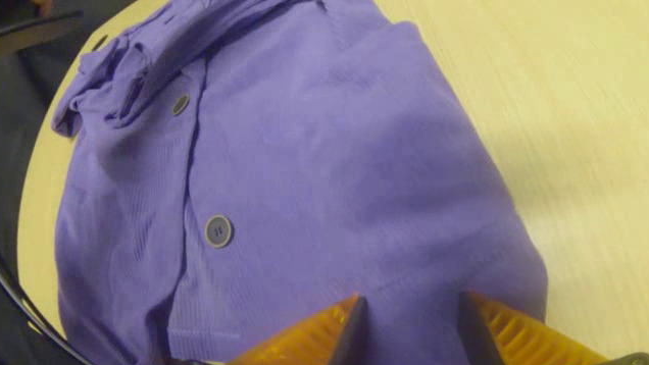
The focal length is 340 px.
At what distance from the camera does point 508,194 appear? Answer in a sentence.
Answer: That's 5.1 inches.
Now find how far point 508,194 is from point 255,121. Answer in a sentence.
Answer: The distance is about 6.6 inches.
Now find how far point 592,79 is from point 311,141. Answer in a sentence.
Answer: The distance is about 6.9 inches.
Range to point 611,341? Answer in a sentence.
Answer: Its depth is about 3.5 inches.
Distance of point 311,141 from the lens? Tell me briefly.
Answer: Around 7.4 inches.
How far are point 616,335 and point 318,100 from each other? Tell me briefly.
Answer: Estimated: 8.7 inches.
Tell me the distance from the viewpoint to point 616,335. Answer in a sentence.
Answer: I'd estimate 3.5 inches.
